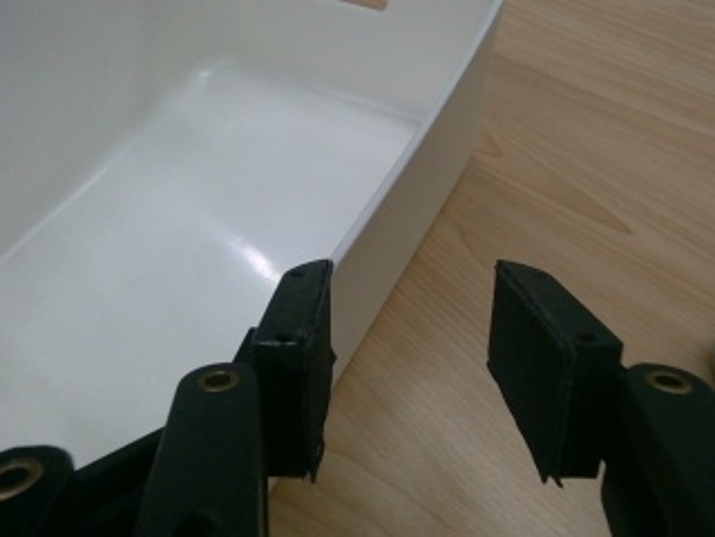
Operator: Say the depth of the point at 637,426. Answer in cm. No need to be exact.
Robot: Approximately 6 cm.
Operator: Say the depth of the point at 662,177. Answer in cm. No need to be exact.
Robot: Approximately 23 cm.
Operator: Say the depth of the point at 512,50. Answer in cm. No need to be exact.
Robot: Approximately 29 cm.
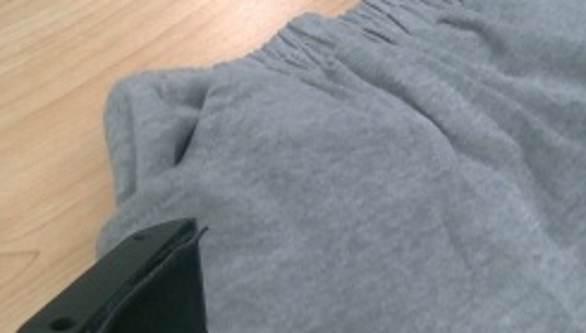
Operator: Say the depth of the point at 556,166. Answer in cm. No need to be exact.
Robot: Approximately 20 cm.
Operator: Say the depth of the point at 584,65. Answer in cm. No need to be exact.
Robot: Approximately 21 cm.
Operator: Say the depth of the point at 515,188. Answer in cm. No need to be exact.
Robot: Approximately 19 cm.
